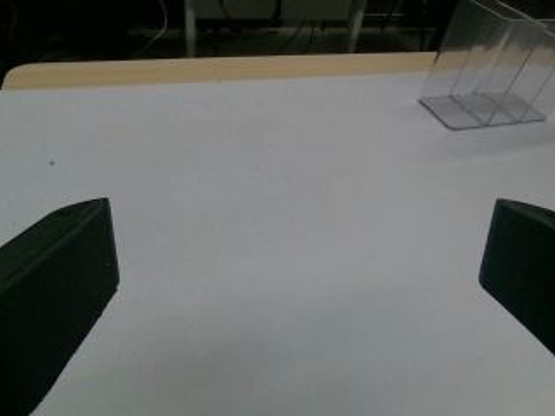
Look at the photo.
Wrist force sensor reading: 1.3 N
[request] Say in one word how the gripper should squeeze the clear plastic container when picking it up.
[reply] Gently
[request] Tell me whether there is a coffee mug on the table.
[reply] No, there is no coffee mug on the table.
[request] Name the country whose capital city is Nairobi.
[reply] Kenya
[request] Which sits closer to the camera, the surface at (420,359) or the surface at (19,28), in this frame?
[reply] surface at (420,359)
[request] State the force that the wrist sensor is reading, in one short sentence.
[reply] The wrist sensor is reading 1.3 N.
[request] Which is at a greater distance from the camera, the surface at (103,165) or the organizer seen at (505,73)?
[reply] organizer seen at (505,73)
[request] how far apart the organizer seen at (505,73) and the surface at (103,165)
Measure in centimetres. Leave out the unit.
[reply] 35
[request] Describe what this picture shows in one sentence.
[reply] A clear plastic holder with dividers stands near the far right corner of a white-topped table with a light wood edge, with two dark gripper fingers at the sides of the view.
